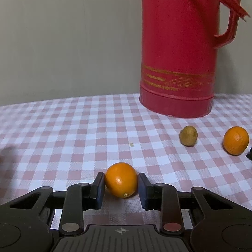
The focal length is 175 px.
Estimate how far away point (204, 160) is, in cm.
20.1
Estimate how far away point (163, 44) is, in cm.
24.3
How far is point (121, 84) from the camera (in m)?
0.41
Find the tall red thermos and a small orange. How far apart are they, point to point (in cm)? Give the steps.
Tall red thermos: at (182, 51), depth ≈ 23.5 cm
Small orange: at (121, 180), depth ≈ 14.0 cm
Gap across the image ≈ 19.1 cm
Depth gap = 23.5 − 14.0 = 9.5 cm
Straight-line distance = √(gap across the image² + depth gap²) = √(19.1² + 9.5²) = 21.3 cm
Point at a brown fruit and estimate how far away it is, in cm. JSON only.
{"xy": [188, 135], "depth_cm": 21.2}
